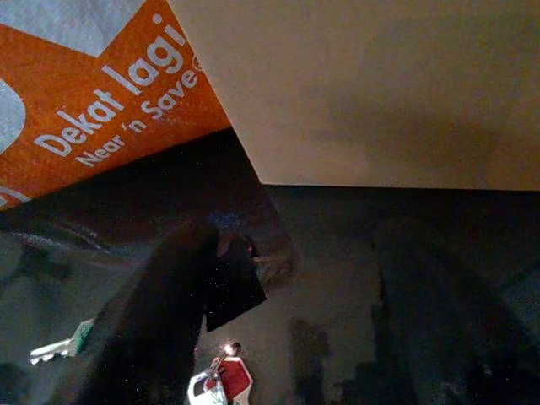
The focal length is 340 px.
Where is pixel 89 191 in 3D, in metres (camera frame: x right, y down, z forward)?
(-0.127, -0.005, 0.240)

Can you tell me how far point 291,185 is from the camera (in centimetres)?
19.6

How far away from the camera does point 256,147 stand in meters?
0.163

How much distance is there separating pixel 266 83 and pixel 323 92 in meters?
0.021

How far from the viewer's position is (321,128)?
0.139 meters

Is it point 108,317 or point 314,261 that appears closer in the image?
point 108,317

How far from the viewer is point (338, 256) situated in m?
0.172

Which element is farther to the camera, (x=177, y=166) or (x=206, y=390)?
(x=177, y=166)

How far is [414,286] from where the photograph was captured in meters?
0.075

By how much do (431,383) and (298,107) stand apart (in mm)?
99

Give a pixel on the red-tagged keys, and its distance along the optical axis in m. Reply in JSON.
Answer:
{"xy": [224, 379], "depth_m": 0.154}

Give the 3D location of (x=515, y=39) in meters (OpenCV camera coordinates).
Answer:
(0.067, -0.043, 0.092)

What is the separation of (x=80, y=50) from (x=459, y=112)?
0.493 ft

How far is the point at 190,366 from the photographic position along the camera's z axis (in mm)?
77

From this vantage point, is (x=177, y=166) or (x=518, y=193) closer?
(x=518, y=193)

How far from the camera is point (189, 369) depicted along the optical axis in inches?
3.00

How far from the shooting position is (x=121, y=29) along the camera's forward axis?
0.461 feet
